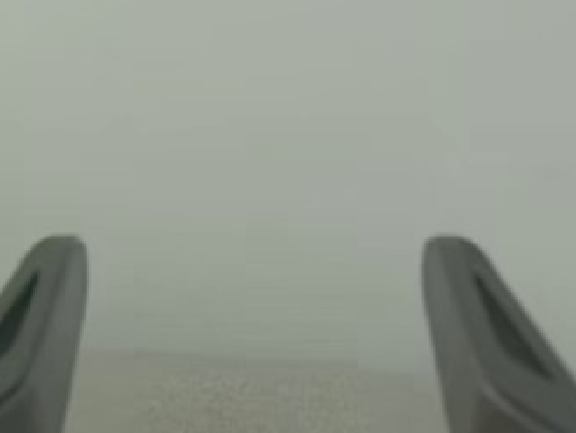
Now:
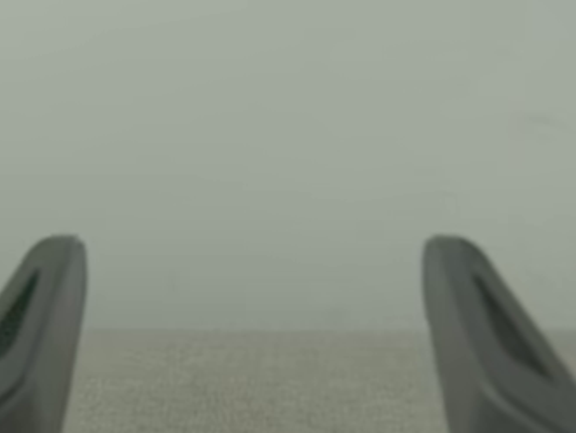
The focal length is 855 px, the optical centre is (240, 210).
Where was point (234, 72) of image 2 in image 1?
[268, 104]
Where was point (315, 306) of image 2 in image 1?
[331, 334]
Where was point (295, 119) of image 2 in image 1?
[324, 153]
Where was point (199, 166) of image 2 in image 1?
[228, 192]
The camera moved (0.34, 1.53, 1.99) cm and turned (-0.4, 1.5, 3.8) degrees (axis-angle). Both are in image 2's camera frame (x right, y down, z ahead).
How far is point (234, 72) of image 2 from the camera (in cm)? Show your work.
Match in image 1: (268, 104)
Lens distortion: small
Without the rotation = (268, 104) rotated by (0.4, -1.5, -3.8) degrees = (238, 97)
Shift in y = 97 - 72 = 25 px
Pixels from centre = 97 - 210 = -113 px
Depth = (focal length * move down - pixels from centre * move ahead) / shift = (855 * 1.53 - (-113) * 1.99) / 25 = (1308.15 - (-224.87)) / 25 = 1533.02 / 25 = 61.3 cm
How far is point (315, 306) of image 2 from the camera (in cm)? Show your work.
Match in image 1: (331, 334)
Lens distortion: small
Without the rotation = (331, 334) rotated by (0.4, -1.5, -3.8) degrees = (316, 322)
Shift in y = 322 - 306 = 16 px
Pixels from centre = 322 - 210 = 112 px
Depth = (focal length * move down - pixels from centre * move ahead) / shift = (855 * 1.53 - 112 * 1.99) / 16 = (1308.15 - 222.88) / 16 = 1085.27 / 16 = 67.8 cm
